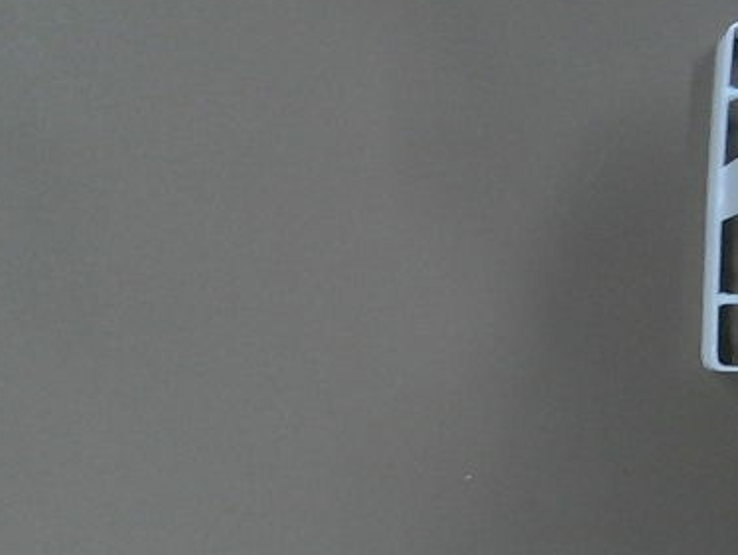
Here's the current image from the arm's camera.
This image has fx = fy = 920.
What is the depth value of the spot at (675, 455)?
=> It's roughly 13.7 inches from the lens.
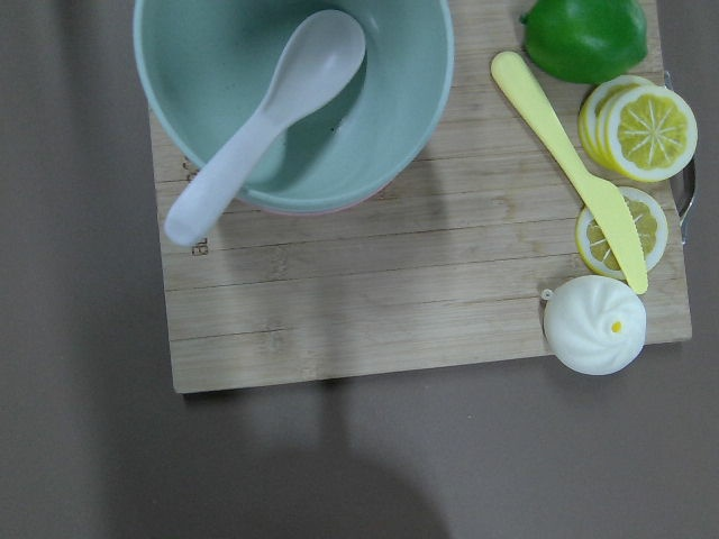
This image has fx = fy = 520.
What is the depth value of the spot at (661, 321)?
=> It's roughly 13.2 inches from the lens.
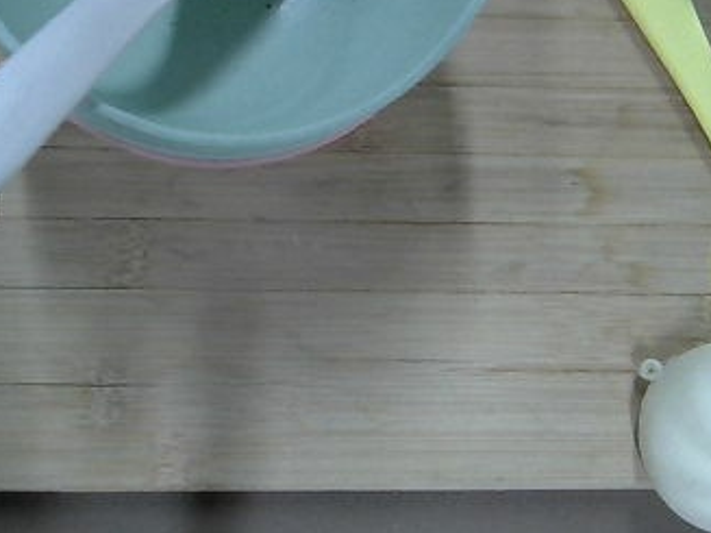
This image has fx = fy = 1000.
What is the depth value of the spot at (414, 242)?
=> It's roughly 13.0 inches from the lens.
